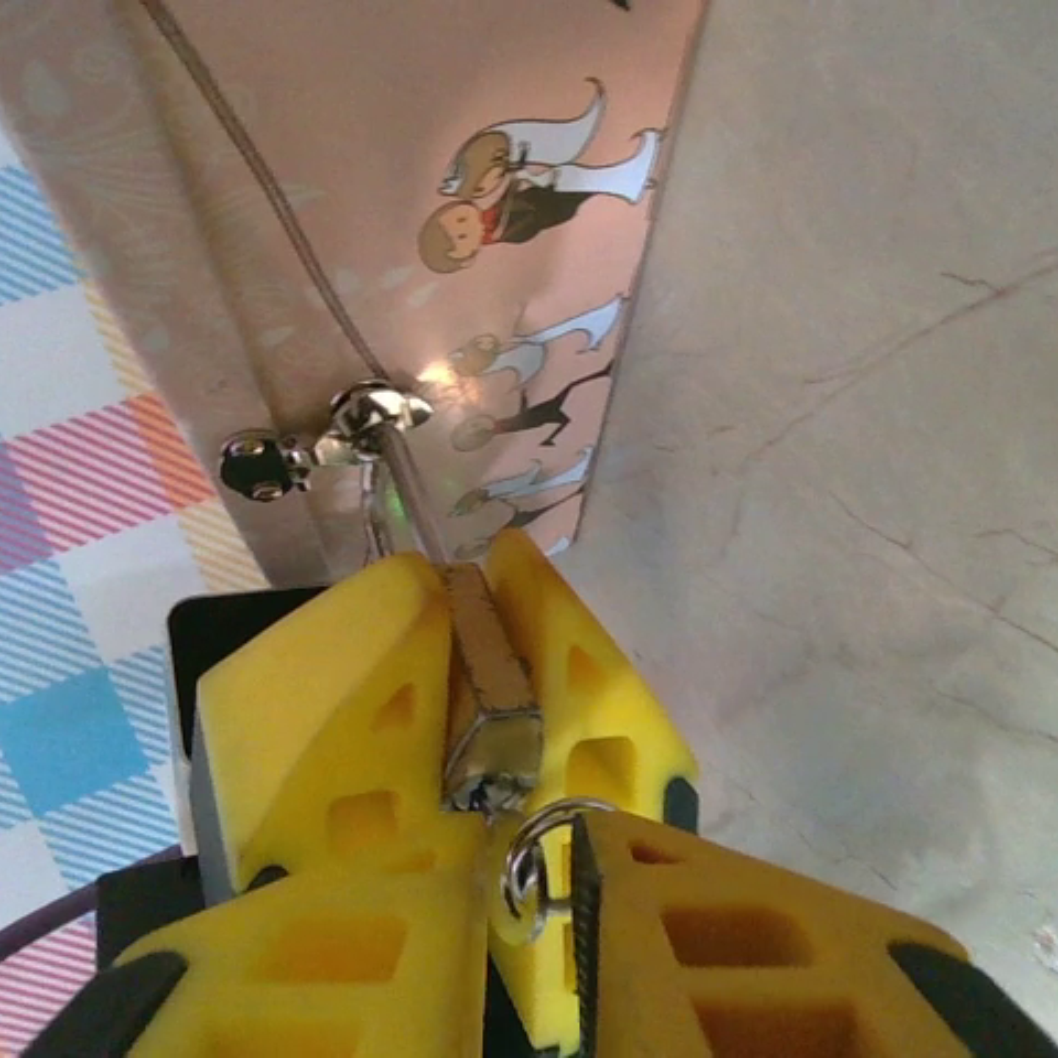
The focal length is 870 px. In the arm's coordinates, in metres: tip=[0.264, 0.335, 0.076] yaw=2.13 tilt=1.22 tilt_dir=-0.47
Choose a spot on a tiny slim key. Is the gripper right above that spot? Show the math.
Tiny slim key: pixel (510, 889)
Spot straight below the gripper: (1005, 643)
Gap right in the image ≈ 0.000 m
Gap up in the image ≈ -0.012 m
Image right, in the arm's axes = (cos(yaw), sin(yaw)) = (cos(2.13), sin(2.13)) = (-0.531, 0.848)
Image up, in the arm's axes = (-sin(yaw), cos(yaw)) = (-0.848, -0.531)
Move = gap right * image right + gap up * image up = 0.000 * (-0.531, 0.848) + (-0.012) * (-0.848, -0.531) = (0.010, 0.006) m
Target = tip + move = (0.264, 0.335) + (0.010, 0.006) = (0.274, 0.341) m
Length of the move = sqrt(0.010^2 + 0.006^2) = 0.012 m
Lined up (within 0.02 m)? 0.012 < 0.02, so yes
